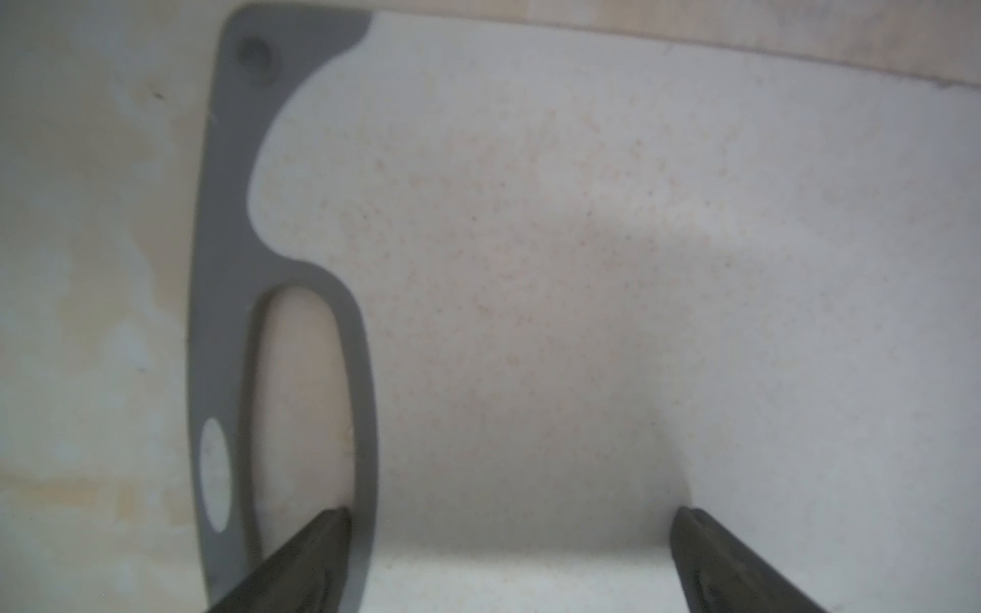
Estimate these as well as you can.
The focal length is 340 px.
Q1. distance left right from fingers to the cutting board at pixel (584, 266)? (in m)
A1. 0.020 m right

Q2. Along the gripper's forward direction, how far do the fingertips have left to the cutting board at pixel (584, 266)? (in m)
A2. about 0.016 m

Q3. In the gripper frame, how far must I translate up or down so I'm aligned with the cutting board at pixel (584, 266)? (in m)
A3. 0.062 m up

